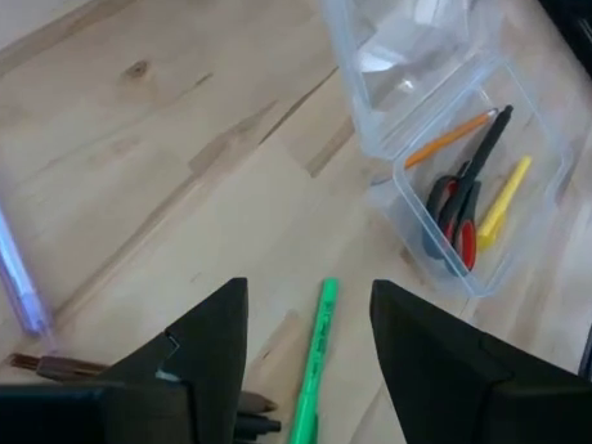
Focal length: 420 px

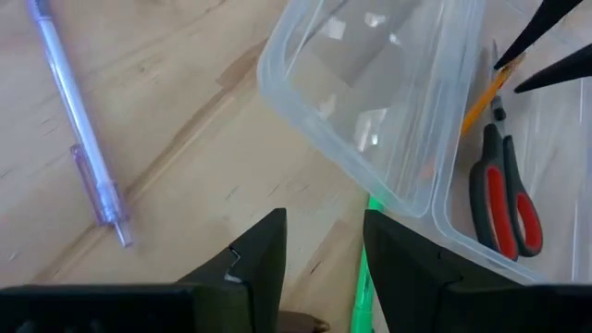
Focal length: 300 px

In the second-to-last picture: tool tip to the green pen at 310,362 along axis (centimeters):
12.3
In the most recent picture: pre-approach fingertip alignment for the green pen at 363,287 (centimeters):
right by 2.9 and down by 7.1
